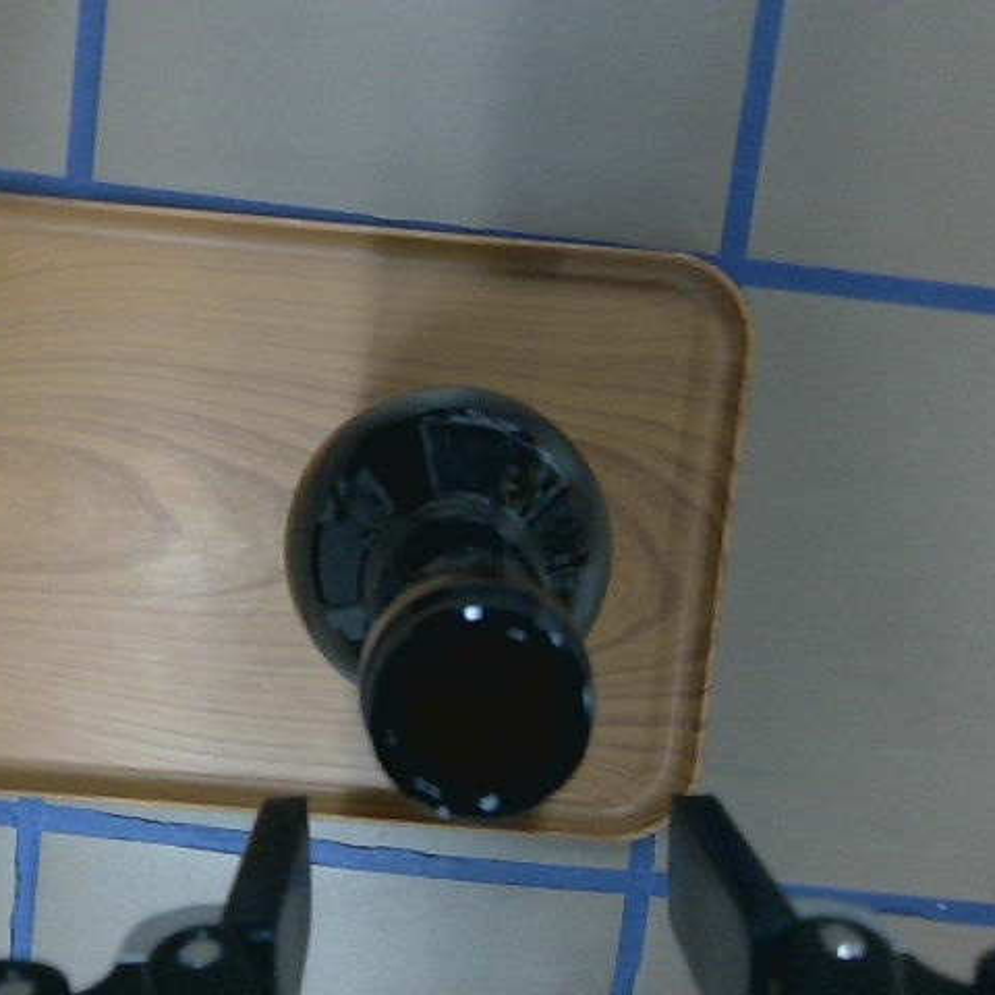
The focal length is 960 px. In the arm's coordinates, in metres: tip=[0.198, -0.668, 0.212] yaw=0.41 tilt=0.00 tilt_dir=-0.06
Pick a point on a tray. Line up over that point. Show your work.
Tray: pixel (123, 378)
Where the gripper would land: (443, 592)
Offset right in the image ≈ -0.119 m
Offset up in the image ≈ 0.083 m
Image right, in the arm's axes = (cos(yaw), sin(yaw)) = (cos(0.41), sin(0.41)) = (0.917, 0.399)
Image up, in the arm's axes = (-sin(yaw), cos(yaw)) = (-0.399, 0.917)
Move = offset right × image right + offset up × image up = -0.119 × (0.917, 0.399) + 0.083 × (-0.399, 0.917) = (-0.142, 0.029) m
New position = tip + move = (0.198, -0.668) + (-0.142, 0.029) = (0.056, -0.639) m
Length of the move = √((-0.142)² + 0.029²) = 0.145 m
Lined up before the move (within 0.02 m)? 0.145 ≥ 0.02, so no
